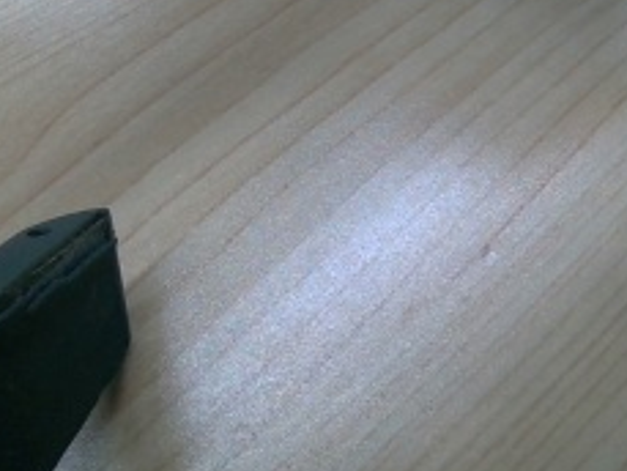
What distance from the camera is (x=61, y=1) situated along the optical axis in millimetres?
131

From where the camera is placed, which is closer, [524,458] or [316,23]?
[524,458]

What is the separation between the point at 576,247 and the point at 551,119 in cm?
2.7

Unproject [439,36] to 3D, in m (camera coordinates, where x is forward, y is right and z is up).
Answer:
(0.122, 0.026, 0.041)

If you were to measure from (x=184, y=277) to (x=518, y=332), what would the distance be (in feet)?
0.19

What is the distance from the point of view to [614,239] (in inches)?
4.02

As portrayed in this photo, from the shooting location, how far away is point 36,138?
0.12 metres

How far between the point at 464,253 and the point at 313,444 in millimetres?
41

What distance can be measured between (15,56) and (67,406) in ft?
0.27

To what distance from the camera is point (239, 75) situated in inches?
4.77

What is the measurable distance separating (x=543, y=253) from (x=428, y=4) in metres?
0.06

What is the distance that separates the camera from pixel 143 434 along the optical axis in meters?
0.10

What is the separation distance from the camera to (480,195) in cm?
10.7

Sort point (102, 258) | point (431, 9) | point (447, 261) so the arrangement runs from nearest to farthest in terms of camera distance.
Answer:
point (102, 258), point (447, 261), point (431, 9)

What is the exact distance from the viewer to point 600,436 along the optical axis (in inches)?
3.51

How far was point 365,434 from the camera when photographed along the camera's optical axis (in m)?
0.09

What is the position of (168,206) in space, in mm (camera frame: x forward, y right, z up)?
(110, -26, 5)

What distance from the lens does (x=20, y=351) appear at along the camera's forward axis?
0.07 meters

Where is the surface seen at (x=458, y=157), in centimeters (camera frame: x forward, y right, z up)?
(11.1, 2.8, 1.5)

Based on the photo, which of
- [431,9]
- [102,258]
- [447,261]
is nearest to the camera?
[102,258]

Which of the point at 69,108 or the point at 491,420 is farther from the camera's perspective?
the point at 69,108

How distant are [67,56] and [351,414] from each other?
3.58 inches

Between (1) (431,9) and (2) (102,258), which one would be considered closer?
(2) (102,258)
